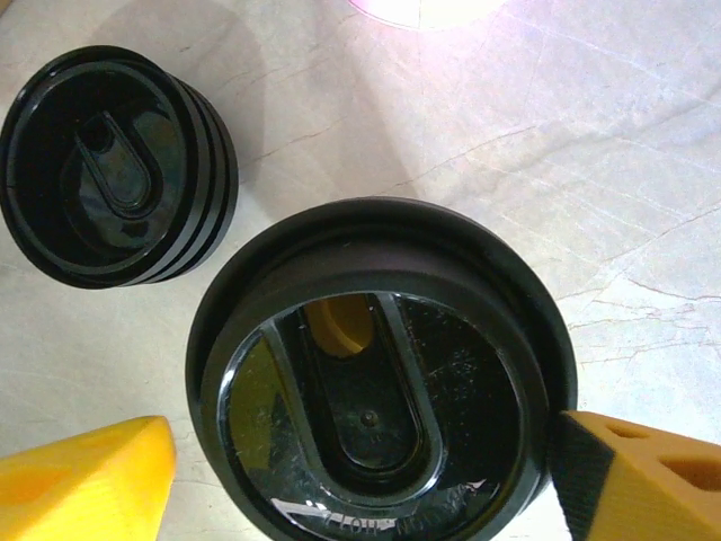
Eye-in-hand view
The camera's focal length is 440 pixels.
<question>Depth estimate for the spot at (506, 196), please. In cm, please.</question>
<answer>19.3cm</answer>
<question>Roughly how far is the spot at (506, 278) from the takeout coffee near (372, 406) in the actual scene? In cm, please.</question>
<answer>3.8cm</answer>
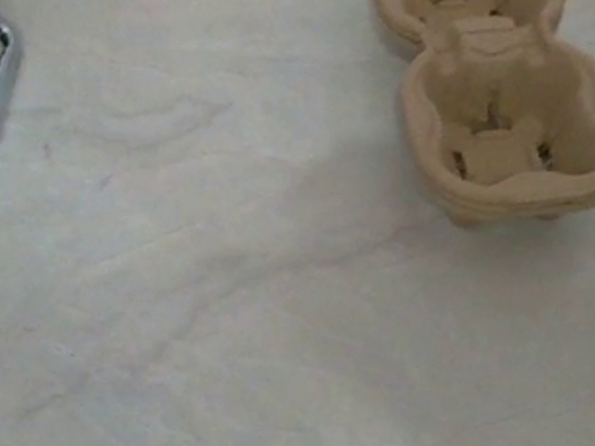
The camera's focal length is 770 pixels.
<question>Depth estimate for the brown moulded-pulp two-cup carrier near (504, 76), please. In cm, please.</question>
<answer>39.3cm</answer>
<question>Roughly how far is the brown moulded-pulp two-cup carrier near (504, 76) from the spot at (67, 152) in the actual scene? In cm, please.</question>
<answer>24.2cm</answer>
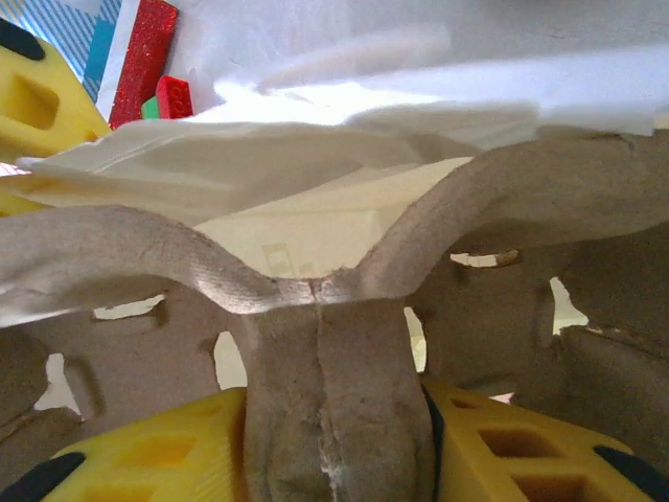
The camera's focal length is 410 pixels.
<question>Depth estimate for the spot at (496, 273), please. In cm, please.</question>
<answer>10.2cm</answer>
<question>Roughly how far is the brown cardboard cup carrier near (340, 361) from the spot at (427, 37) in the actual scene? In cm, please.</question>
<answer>31.2cm</answer>
